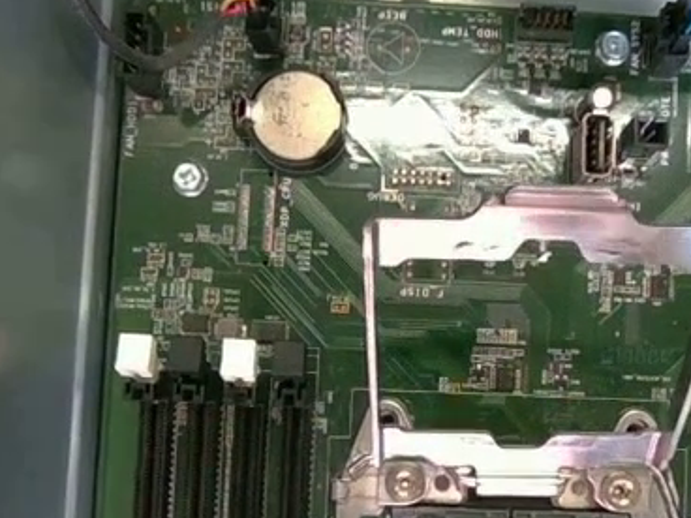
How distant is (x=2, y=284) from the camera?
0.445 ft

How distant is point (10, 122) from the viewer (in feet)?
0.45

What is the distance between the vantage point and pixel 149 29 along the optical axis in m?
0.17

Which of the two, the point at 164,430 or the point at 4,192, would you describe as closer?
the point at 4,192

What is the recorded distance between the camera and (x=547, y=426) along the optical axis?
0.16m

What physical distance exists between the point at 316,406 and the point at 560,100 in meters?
0.09

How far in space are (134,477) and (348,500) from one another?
0.05 meters

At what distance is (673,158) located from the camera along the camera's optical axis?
0.17m

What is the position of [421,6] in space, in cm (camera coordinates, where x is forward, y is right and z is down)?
(17.6, 1.8, -5.8)

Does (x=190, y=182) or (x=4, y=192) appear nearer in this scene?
(x=4, y=192)

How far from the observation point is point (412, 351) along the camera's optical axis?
16.4 cm

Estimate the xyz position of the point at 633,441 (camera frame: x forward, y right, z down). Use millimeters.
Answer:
(153, 62, 39)

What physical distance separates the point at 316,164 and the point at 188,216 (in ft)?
0.10

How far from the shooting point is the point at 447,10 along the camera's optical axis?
0.575ft

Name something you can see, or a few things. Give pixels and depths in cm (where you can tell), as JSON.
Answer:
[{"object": "cpu cover", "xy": [549, 213]}, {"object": "motherboard", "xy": [483, 336], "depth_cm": 16.3}]

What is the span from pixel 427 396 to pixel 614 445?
0.138 ft

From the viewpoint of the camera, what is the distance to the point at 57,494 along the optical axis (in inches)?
6.08
